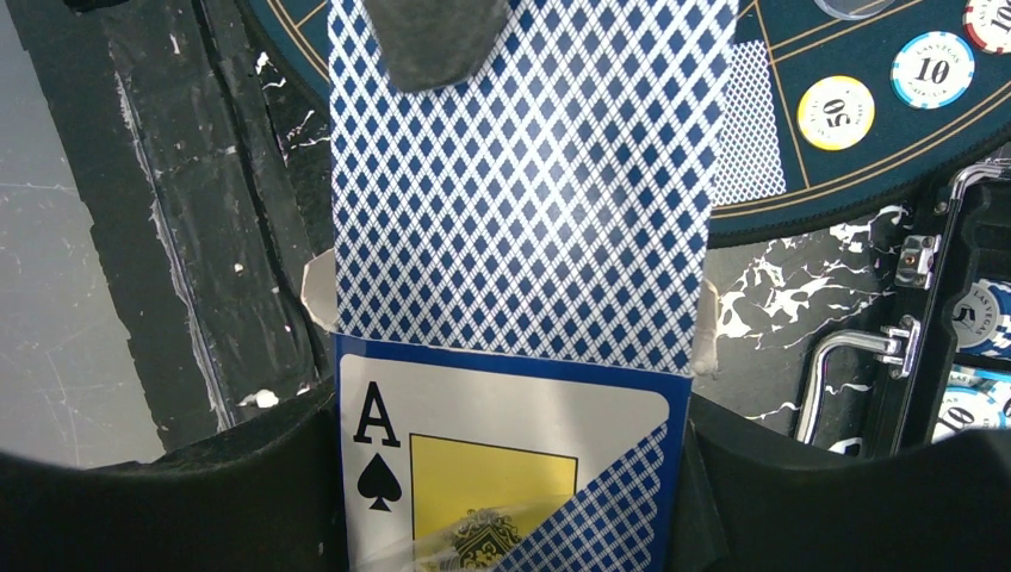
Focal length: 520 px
Camera-to-yellow chip at <837, 101> range in centimetres?
Answer:
28.5
would the yellow chip at <837, 101> be more than 10 cm across
(yes/no)
Answer:
No.
